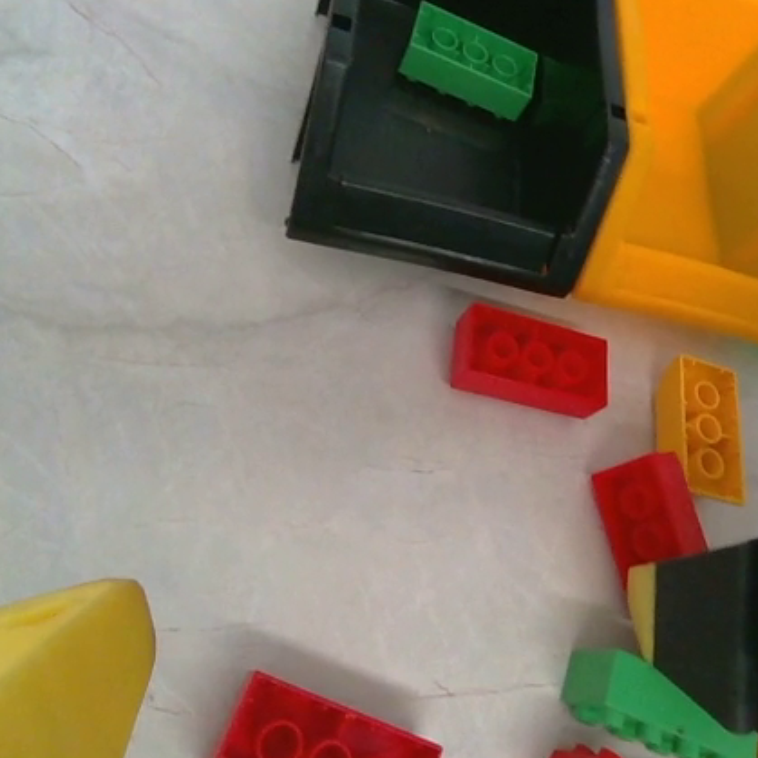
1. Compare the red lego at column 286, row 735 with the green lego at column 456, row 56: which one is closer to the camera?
the red lego
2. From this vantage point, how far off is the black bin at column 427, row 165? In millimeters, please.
approximately 335 millimeters
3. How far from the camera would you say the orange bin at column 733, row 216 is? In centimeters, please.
approximately 38.3 centimeters
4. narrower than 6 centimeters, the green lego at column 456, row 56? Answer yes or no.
yes
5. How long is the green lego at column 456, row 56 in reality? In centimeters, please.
approximately 6.4 centimeters
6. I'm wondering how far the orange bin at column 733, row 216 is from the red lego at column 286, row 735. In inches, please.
approximately 12.8 inches
